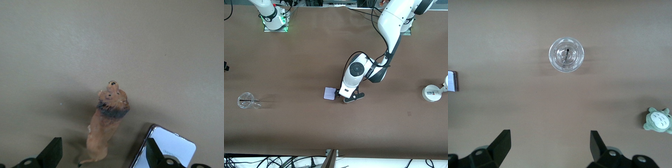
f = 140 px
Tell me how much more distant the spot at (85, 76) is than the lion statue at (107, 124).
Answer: ~0.047 metres
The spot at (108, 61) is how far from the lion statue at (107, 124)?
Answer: ~0.091 metres
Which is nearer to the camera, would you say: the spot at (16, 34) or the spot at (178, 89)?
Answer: the spot at (16, 34)
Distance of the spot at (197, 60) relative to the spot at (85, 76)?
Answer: ~0.175 metres
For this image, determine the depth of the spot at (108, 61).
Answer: ~0.205 metres
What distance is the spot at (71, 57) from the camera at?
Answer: ~0.198 metres
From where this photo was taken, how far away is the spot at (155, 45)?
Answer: ~0.212 metres
